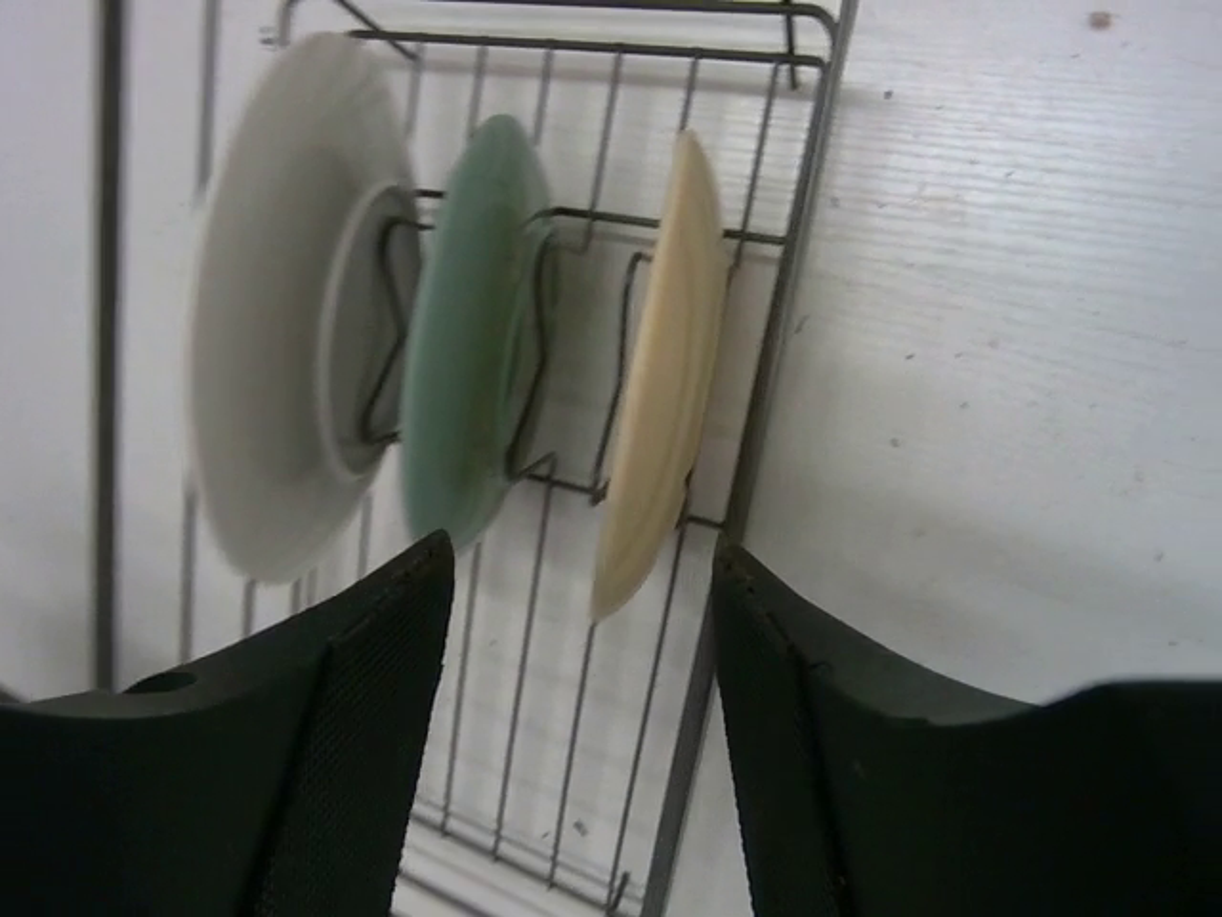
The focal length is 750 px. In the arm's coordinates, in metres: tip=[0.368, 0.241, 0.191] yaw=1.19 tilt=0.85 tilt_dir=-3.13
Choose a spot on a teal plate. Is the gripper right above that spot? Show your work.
Teal plate: at (485, 297)
Spot straight below the gripper: (766, 466)
Error right in the image ~ -0.056 m
Error up in the image ~ 0.057 m
Image right, in the arm's axes = (cos(yaw), sin(yaw)) = (cos(1.19), sin(1.19)) = (0.372, 0.928)
Image up, in the arm's axes = (-sin(yaw), cos(yaw)) = (-0.928, 0.372)
Move = error right * image right + error up * image up = -0.056 * (0.372, 0.928) + 0.057 * (-0.928, 0.372) = (-0.074, -0.031) m
Target = tip + move = (0.368, 0.241) + (-0.074, -0.031) = (0.294, 0.210) m
Distance to move = sqrt((-0.074)**2 + (-0.031)**2) = 0.080 m
Lined up (within 0.02 m)? 0.080 >= 0.02, so no
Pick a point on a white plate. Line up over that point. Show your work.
White plate: at (316, 153)
Spot straight below the gripper: (766, 466)
Error right in the image ~ -0.101 m
Error up in the image ~ 0.097 m
Image right, in the arm's axes = (cos(yaw), sin(yaw)) = (cos(1.19), sin(1.19)) = (0.372, 0.928)
Image up, in the arm's axes = (-sin(yaw), cos(yaw)) = (-0.928, 0.372)
Move = error right * image right + error up * image up = -0.101 * (0.372, 0.928) + 0.097 * (-0.928, 0.372) = (-0.128, -0.058) m
Target = tip + move = (0.368, 0.241) + (-0.128, -0.058) = (0.240, 0.183) m
Distance to move = sqrt((-0.128)**2 + (-0.058)**2) = 0.141 m
Lined up before moving (within 0.02 m)? 0.141 >= 0.02, so no
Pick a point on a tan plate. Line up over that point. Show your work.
Tan plate: at (680, 319)
Spot straight below the gripper: (766, 466)
Error right in the image ~ 0.005 m (as if seen from straight overhead; perspective puts the point's pixel left of the landing spot)
Error up in the image ~ 0.048 m
Image right, in the arm's axes = (cos(yaw), sin(yaw)) = (cos(1.19), sin(1.19)) = (0.372, 0.928)
Image up, in the arm's axes = (-sin(yaw), cos(yaw)) = (-0.928, 0.372)
Move = error right * image right + error up * image up = 0.005 * (0.372, 0.928) + 0.048 * (-0.928, 0.372) = (-0.043, 0.022) m
Target = tip + move = (0.368, 0.241) + (-0.043, 0.022) = (0.325, 0.263) m
Distance to move = sqrt((-0.043)**2 + 0.022**2) = 0.048 m
Lined up before moving (within 0.02 m)? 0.048 >= 0.02, so no
